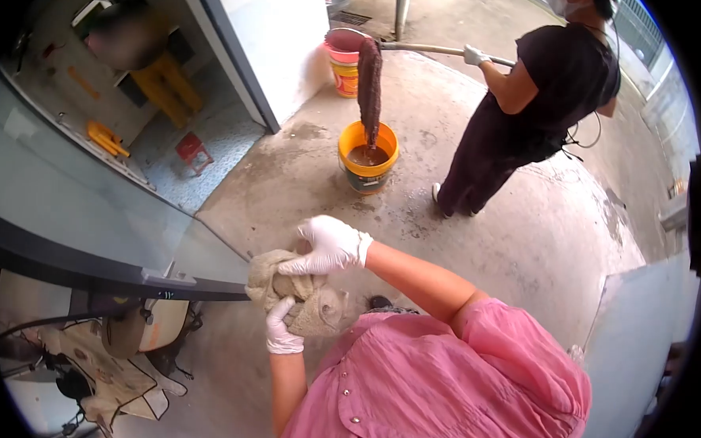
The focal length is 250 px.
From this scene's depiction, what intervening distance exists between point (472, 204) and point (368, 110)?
87.3 cm

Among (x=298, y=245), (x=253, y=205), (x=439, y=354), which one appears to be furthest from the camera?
(x=253, y=205)

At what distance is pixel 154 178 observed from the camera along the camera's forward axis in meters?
1.585

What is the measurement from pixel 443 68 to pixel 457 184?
1.468 m

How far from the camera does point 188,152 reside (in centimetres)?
144.0

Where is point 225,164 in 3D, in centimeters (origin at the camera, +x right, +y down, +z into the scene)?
(-90.9, -39.9, 159.1)

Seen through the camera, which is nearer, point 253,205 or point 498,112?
point 498,112

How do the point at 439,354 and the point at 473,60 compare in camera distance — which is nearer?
the point at 439,354

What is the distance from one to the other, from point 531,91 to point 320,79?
1.581 meters

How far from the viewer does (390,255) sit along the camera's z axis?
0.329 metres

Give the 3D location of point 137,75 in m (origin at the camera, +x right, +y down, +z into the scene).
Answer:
(-1.563, -1.076, 1.033)

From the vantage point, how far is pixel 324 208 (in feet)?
4.784

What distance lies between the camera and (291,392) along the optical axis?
1.088ft

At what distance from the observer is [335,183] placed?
152.0 cm

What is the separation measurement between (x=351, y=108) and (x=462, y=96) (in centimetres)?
105.6

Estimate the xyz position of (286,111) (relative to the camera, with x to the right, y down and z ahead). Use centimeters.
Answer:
(-46.0, -79.4, 163.3)

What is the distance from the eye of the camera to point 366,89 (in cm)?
79.7

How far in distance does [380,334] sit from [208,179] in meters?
1.687

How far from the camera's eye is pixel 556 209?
140.6cm

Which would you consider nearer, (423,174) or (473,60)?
(473,60)

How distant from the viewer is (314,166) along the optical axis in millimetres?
1563

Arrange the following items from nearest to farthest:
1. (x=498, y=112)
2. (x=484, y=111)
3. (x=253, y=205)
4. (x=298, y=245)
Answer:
(x=298, y=245) < (x=498, y=112) < (x=484, y=111) < (x=253, y=205)

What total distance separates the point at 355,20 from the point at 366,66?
2.448m
